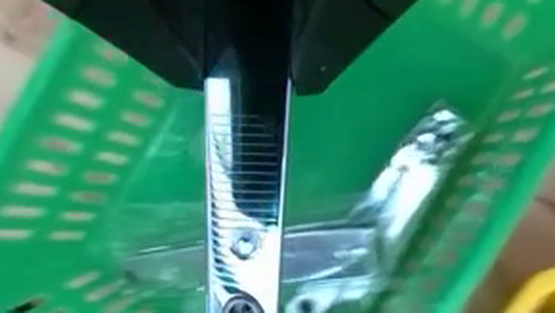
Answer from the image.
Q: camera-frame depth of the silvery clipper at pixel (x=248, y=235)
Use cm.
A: 10.2cm.
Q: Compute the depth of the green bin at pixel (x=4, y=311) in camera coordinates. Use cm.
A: 16.6cm.
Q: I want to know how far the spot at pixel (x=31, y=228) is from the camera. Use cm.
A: 18.1cm.
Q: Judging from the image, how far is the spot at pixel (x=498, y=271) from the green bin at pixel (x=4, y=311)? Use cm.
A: 14.1cm.
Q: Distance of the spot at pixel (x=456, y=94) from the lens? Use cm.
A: 18.8cm.
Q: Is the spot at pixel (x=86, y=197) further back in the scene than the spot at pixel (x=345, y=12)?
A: Yes.
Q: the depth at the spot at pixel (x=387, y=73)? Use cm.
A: 19.3cm.
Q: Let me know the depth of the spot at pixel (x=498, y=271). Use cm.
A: 18.4cm.
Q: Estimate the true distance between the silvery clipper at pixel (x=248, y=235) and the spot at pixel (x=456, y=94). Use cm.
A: 11.0cm.
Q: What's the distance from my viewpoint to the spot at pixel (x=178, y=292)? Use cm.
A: 19.7cm.
